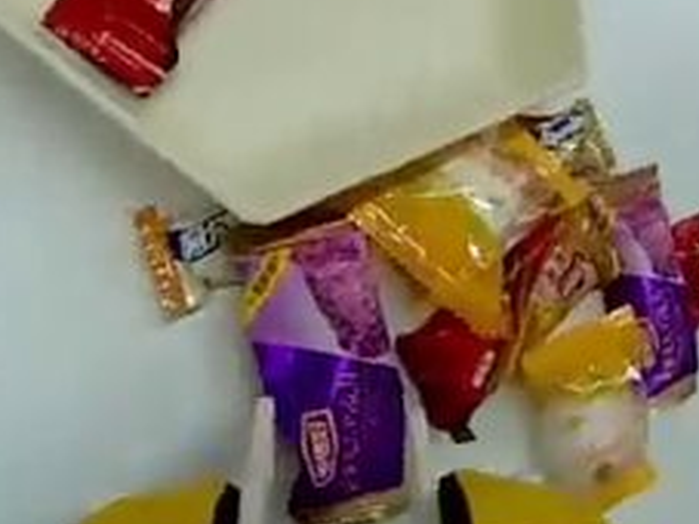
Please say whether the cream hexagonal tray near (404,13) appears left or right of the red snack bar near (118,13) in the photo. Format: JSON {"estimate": "right"}
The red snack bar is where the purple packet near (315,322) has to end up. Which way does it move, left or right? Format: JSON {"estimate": "left"}
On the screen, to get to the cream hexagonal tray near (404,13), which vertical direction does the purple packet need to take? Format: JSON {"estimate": "up"}
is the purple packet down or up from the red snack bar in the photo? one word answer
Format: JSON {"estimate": "down"}
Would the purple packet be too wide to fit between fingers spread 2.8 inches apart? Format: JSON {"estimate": false}
